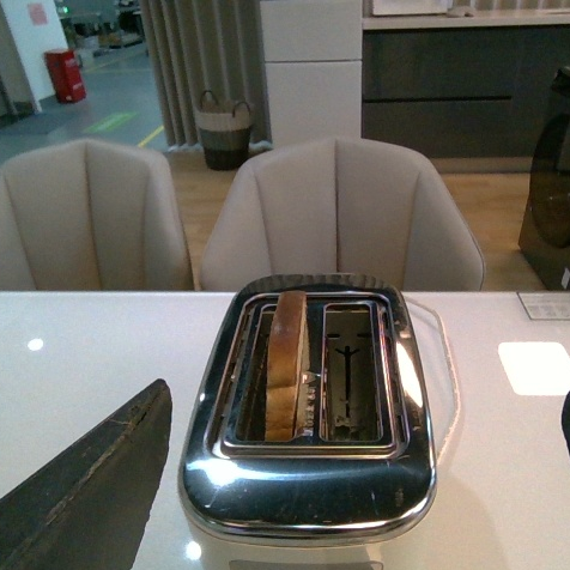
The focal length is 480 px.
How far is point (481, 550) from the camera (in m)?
0.419
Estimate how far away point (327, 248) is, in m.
0.935
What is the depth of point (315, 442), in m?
0.285
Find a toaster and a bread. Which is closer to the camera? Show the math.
Toaster: at (322, 502), depth ≈ 25.3 cm
Bread: at (287, 340), depth ≈ 31.3 cm
Comparison: 25.3 < 31.3
Closer: toaster
